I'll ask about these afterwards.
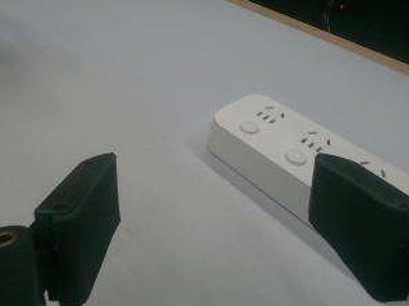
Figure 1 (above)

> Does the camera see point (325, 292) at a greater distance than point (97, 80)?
no
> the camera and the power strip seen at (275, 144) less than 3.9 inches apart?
no
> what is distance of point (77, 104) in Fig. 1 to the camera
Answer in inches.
10.9 inches
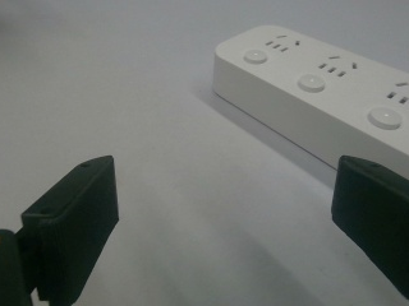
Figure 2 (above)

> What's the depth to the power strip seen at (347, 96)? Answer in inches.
5.9 inches
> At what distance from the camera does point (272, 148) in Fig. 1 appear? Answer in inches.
8.6 inches
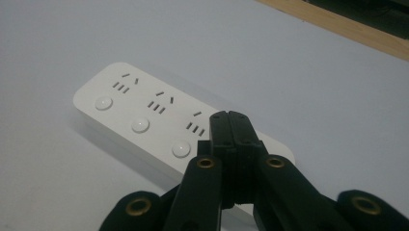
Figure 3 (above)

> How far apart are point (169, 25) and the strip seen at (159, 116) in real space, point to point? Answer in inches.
6.9 inches
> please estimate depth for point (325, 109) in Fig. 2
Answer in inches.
5.7 inches
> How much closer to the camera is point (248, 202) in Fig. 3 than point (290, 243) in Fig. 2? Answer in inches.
1.9 inches
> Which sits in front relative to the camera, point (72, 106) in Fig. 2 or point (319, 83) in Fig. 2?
point (319, 83) in Fig. 2
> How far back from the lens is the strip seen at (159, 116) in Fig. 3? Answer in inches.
7.3 inches
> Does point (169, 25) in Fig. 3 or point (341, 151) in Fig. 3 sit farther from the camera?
point (169, 25) in Fig. 3
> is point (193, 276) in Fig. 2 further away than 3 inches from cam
yes
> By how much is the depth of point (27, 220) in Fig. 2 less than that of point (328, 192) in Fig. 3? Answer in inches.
5.3 inches
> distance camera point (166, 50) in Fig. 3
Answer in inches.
10.8 inches
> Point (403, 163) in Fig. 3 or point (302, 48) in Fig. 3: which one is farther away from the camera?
point (302, 48) in Fig. 3
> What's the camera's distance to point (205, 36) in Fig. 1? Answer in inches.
17.0 inches
